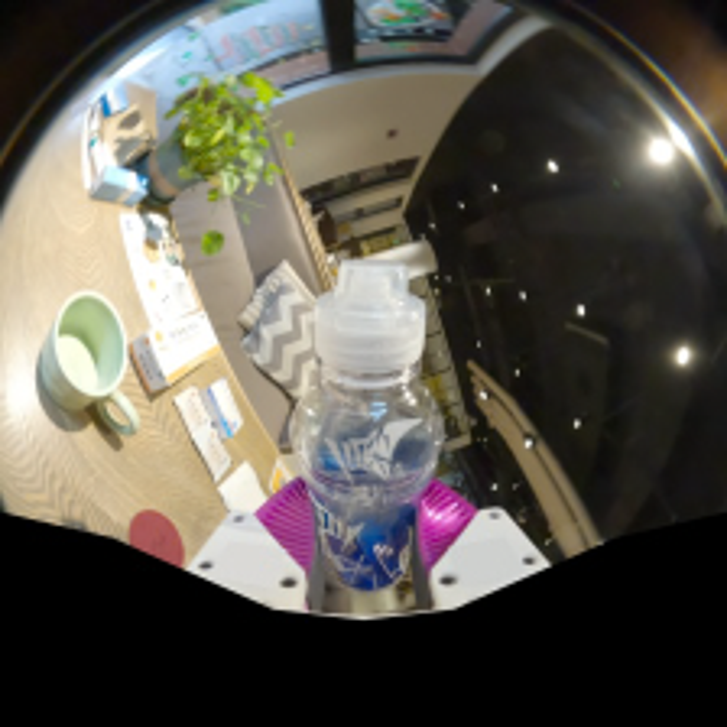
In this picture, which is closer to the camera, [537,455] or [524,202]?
[524,202]

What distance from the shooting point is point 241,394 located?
0.56 meters

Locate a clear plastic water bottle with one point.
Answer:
(361,439)

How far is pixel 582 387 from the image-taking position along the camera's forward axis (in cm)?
256.4

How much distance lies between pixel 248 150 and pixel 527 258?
3.42 meters

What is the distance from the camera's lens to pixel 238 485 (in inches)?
16.99

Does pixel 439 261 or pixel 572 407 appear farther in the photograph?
pixel 439 261

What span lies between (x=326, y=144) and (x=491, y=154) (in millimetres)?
1900

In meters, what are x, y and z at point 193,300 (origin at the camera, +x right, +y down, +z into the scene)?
(-0.331, -0.119, 0.463)

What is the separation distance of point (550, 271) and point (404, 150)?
218.2cm

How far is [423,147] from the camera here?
8.694 ft

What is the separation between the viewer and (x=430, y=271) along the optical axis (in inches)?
206.27

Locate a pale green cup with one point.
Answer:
(89,342)

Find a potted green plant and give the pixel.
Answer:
(222, 137)

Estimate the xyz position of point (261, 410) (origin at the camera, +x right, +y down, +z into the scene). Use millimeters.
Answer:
(-405, 189, 1044)

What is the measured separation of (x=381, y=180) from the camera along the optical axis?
4.01m

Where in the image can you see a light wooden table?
(66, 228)

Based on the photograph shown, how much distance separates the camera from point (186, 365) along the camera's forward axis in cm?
33.8

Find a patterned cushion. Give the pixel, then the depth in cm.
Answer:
(283, 319), 117.8 cm

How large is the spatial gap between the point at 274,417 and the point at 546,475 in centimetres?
425.9

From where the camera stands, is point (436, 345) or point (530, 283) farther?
point (436, 345)

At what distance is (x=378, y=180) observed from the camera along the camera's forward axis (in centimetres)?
400.6
